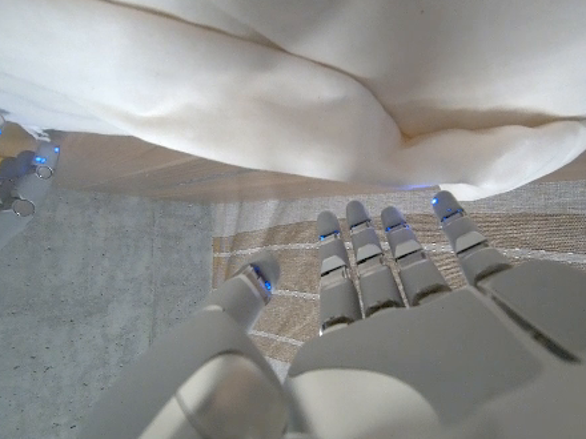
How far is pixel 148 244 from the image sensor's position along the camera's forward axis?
924 mm

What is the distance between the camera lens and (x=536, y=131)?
6.46 inches

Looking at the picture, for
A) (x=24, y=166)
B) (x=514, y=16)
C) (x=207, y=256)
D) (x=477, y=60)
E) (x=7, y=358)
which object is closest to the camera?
(x=514, y=16)

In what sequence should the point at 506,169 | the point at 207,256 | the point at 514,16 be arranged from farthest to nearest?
1. the point at 207,256
2. the point at 506,169
3. the point at 514,16

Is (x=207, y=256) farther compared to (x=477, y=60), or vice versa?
(x=207, y=256)

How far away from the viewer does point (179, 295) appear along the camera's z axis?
3.233 ft

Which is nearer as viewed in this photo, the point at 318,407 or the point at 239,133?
the point at 318,407

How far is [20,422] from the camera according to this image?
748 mm

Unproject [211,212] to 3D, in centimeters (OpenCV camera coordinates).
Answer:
(-27.1, -2.1, 105.4)

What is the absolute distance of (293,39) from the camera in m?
0.121

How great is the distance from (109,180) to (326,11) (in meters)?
0.615

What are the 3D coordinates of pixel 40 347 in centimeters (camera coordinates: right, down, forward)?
(-59.4, 28.4, 77.2)

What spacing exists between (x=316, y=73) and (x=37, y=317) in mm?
921

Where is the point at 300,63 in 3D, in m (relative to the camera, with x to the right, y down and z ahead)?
(0.004, -0.062, 0.131)

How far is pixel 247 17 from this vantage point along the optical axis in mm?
114

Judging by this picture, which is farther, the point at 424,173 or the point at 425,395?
the point at 424,173

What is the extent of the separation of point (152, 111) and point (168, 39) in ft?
0.115

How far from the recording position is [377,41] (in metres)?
0.119

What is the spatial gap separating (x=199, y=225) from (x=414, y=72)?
96.4 centimetres

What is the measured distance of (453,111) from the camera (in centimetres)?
16.7

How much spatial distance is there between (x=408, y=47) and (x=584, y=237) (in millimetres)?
402

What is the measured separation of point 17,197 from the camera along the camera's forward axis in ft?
0.896

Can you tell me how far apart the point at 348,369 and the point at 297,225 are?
67.2 cm
